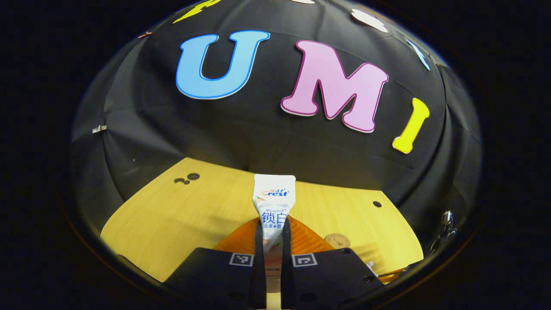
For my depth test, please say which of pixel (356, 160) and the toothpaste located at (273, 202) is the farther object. Pixel (356, 160).
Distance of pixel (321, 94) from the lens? 0.354 m.
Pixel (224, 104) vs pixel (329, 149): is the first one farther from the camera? No.
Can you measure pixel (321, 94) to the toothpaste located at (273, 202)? 0.378 m.
